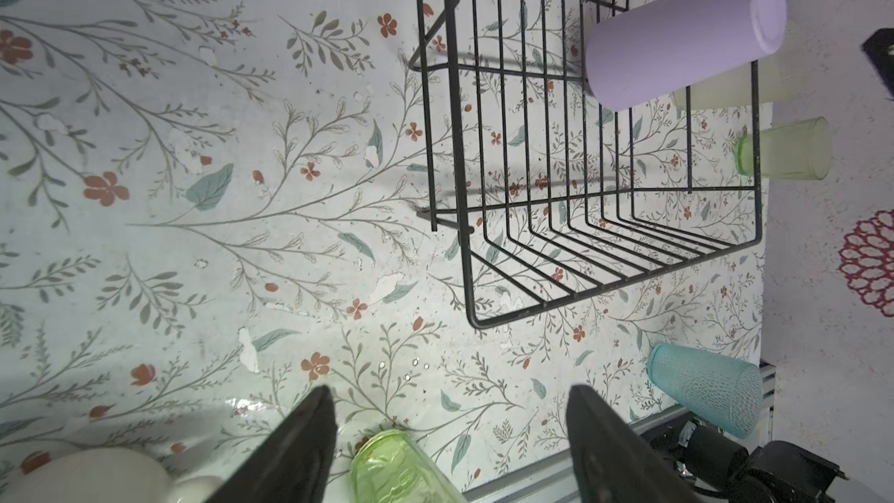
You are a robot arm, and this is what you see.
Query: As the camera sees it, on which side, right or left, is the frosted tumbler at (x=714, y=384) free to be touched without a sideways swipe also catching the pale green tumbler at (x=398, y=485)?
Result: right
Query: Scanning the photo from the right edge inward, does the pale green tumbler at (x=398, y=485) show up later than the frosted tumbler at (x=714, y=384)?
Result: yes
